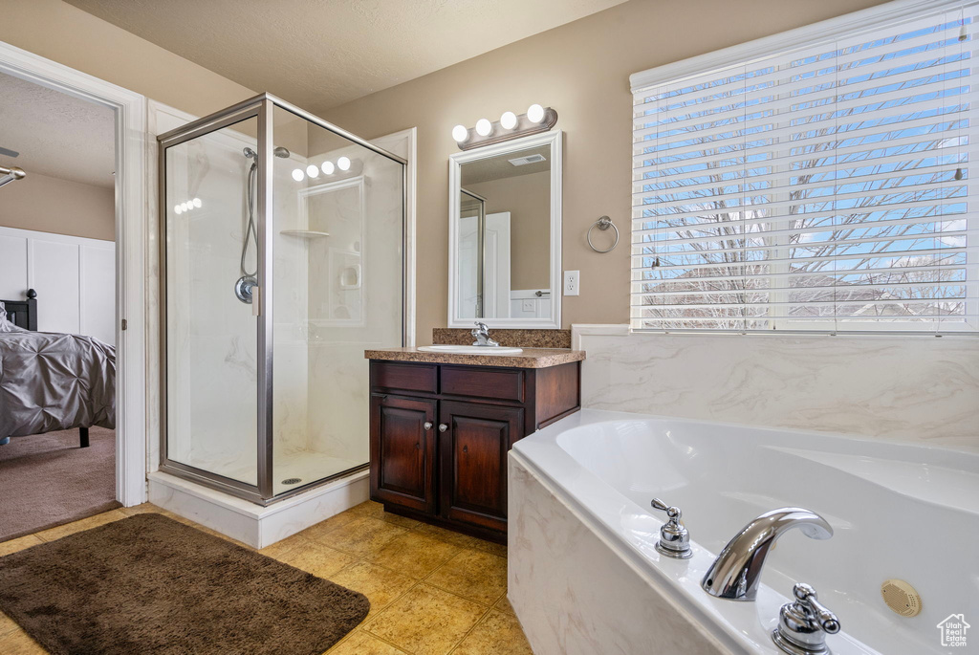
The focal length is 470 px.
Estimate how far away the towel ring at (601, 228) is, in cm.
218.4
